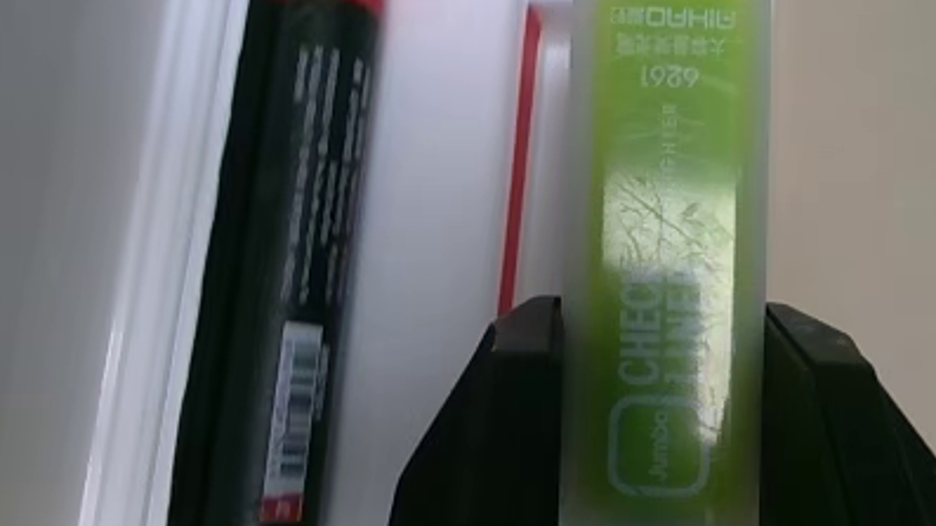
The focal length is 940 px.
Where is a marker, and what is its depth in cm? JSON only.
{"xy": [269, 458], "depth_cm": 13.7}
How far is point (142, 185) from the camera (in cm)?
13.7
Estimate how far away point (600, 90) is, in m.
0.110
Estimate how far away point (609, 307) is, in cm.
10.8
